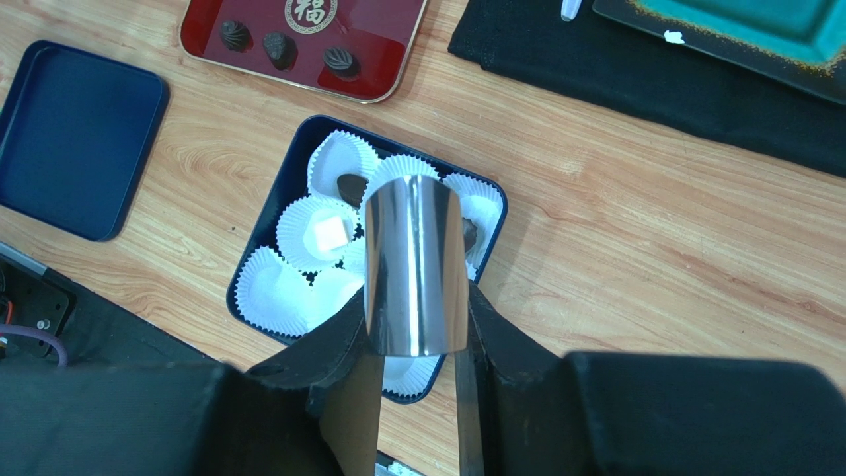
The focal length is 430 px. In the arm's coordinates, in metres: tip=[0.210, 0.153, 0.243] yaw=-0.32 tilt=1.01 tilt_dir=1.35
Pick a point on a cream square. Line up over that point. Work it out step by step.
Cream square: pixel (329, 234)
Going straight down, the gripper lands at: (415, 285)
Offset right in the image ≈ -0.113 m
Offset up in the image ≈ 0.048 m
Image right, in the arm's axes = (cos(yaw), sin(yaw)) = (cos(-0.32), sin(-0.32)) = (0.949, -0.315)
Image up, in the arm's axes = (-sin(yaw), cos(yaw)) = (0.315, 0.949)
Move = offset right * image right + offset up * image up = -0.113 * (0.949, -0.315) + 0.048 * (0.315, 0.949) = (-0.092, 0.081) m
Goal = tip + move = (0.210, 0.153) + (-0.092, 0.081) = (0.118, 0.234) m
Distance to move = sqrt((-0.092)^2 + 0.081^2) = 0.123 m
Lined up before the move (within 0.02 m)? 0.123 >= 0.02, so no
